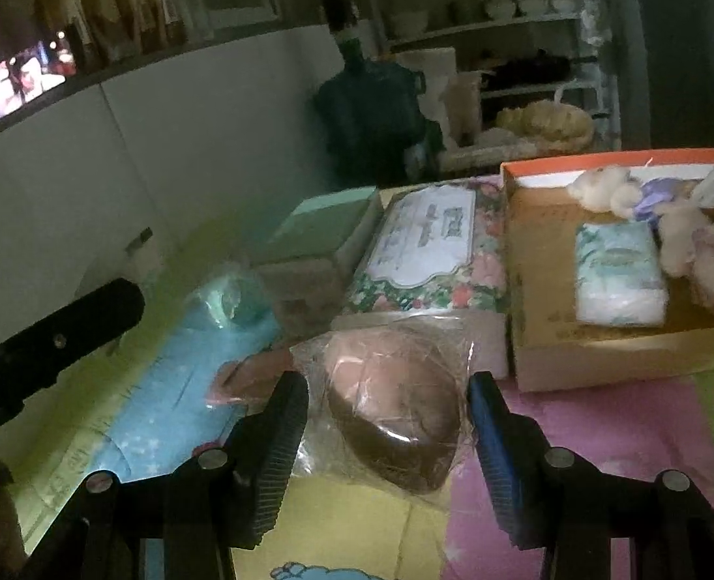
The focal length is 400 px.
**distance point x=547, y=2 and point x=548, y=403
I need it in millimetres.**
1932 millimeters

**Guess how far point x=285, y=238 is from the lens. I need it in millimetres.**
266 millimeters

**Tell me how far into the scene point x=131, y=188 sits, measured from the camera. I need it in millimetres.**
447 millimeters

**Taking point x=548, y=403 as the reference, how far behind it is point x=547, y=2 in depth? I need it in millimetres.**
1148 millimeters

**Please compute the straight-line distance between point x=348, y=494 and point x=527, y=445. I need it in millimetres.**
128 millimeters

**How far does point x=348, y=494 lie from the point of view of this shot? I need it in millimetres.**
176 millimeters

